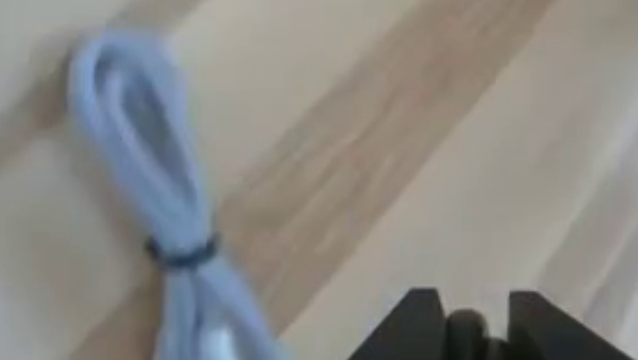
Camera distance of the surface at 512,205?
About 29.5 centimetres from the camera.
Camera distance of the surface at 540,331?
About 8.6 centimetres from the camera.
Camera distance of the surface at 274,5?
About 21.2 centimetres from the camera.
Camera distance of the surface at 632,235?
About 36.4 centimetres from the camera.
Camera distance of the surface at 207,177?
About 20.4 centimetres from the camera.
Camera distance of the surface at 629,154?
About 35.3 centimetres from the camera.
